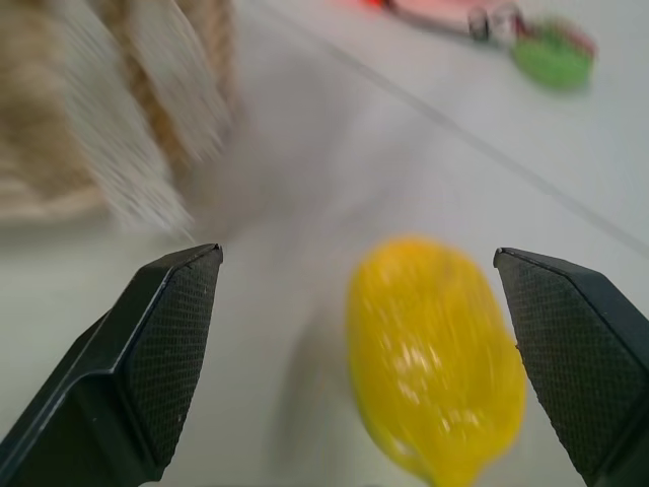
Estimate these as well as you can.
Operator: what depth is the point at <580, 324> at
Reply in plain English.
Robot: 6.9 centimeters.
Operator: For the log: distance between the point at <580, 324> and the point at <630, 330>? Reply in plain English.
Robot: ~0.8 centimeters
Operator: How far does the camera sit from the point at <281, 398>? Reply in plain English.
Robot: Somewhere near 13.4 centimeters.
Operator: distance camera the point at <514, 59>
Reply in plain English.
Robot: 30.2 centimeters, roughly.
